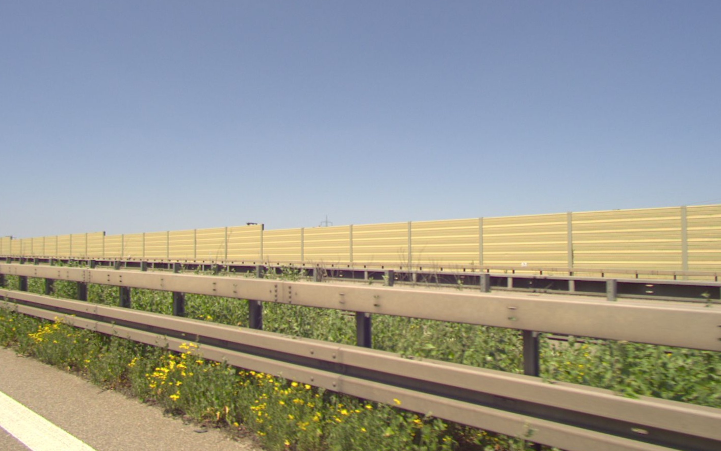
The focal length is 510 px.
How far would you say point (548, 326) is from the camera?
9.22 ft

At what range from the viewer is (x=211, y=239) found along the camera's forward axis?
4706 centimetres

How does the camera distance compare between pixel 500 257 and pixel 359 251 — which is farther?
pixel 359 251

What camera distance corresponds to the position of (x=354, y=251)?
35.8 m

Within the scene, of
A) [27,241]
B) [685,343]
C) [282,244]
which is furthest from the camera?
[27,241]

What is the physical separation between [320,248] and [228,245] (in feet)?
37.8

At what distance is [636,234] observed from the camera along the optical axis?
80.9 ft

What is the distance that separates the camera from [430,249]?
3190 cm

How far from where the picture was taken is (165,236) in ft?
171

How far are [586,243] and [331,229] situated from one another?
694 inches

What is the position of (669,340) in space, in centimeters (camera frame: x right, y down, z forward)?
(148, 54, 248)

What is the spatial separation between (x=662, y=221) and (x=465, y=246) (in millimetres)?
10105

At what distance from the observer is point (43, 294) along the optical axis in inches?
331

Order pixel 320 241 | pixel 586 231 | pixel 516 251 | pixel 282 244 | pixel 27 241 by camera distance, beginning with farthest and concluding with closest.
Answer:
pixel 27 241 > pixel 282 244 > pixel 320 241 > pixel 516 251 > pixel 586 231

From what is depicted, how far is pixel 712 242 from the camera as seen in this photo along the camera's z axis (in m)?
22.8

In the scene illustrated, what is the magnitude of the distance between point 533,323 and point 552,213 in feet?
85.1

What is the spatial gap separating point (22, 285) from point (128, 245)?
2028 inches

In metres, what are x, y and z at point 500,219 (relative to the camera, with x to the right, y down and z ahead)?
(7.93, -0.33, 29.06)

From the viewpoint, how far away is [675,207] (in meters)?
23.7

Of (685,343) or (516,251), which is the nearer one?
(685,343)

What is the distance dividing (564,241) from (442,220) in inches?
288

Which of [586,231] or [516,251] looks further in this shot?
[516,251]

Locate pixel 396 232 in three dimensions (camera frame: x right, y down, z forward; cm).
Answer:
(234, 50, 3363)
